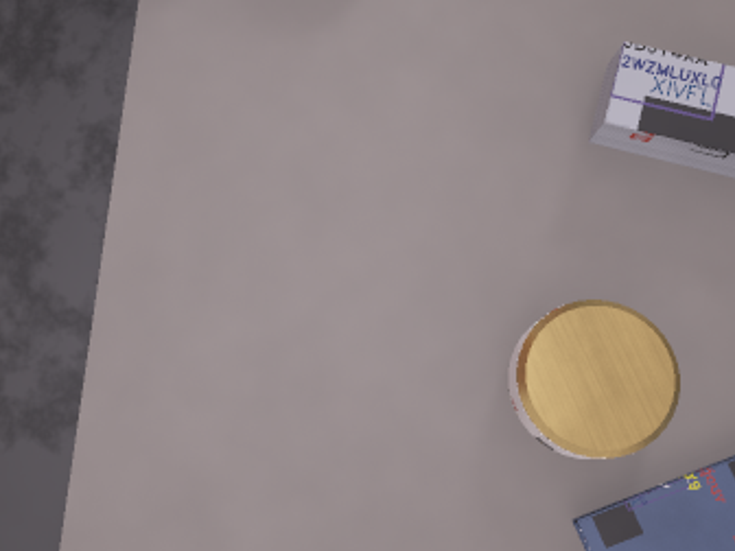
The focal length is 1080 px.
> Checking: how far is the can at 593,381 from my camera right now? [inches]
~23.6 inches
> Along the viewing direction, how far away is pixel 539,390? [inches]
~23.5 inches
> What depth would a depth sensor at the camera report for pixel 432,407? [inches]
~24.7 inches
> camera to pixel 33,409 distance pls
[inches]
~24.3 inches
